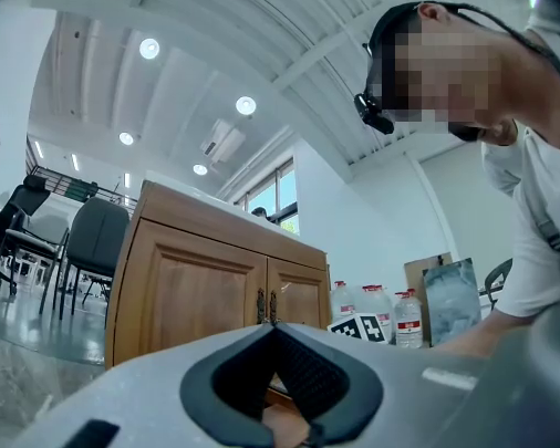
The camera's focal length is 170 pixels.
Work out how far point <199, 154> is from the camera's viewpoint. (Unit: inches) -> About 240.0 inches.
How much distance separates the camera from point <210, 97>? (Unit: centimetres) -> About 428.7 centimetres.
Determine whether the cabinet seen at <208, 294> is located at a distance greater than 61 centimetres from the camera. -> No.
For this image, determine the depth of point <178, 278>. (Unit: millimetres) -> About 239 millimetres.
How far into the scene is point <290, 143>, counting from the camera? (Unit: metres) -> About 4.832 metres.
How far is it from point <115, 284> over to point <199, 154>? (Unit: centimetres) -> About 723.0 centimetres.
